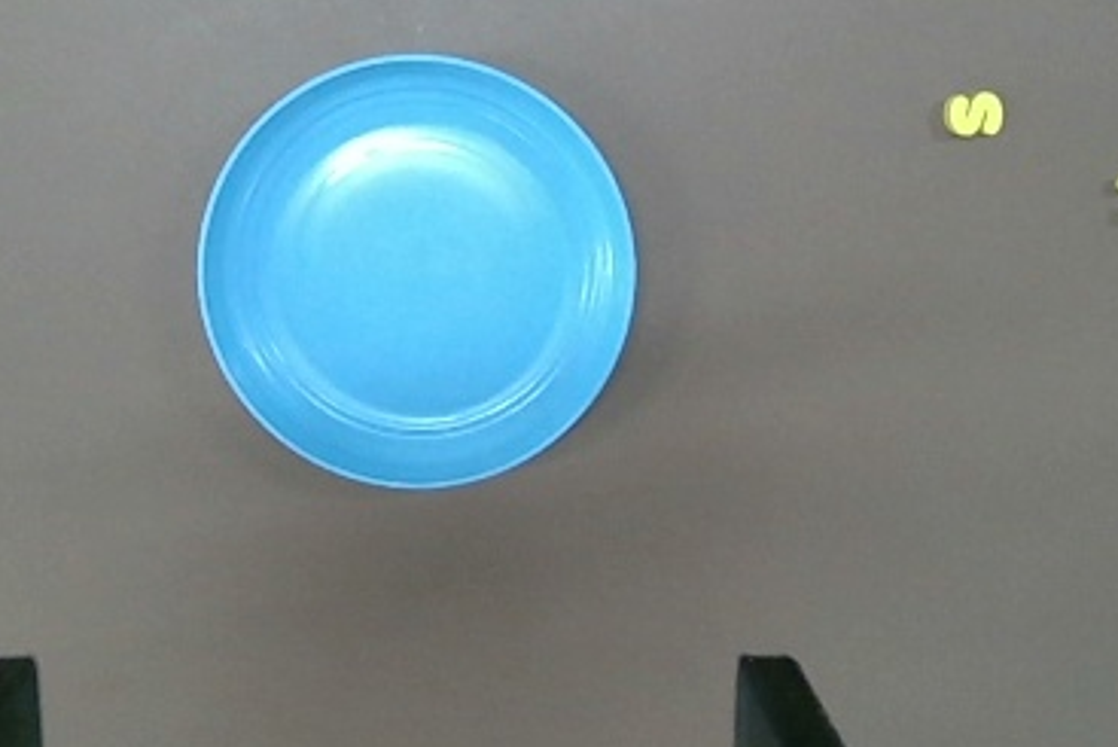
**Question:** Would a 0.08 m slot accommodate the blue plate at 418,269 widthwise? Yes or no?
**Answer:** no

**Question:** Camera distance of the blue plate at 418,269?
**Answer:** 55.0 cm.

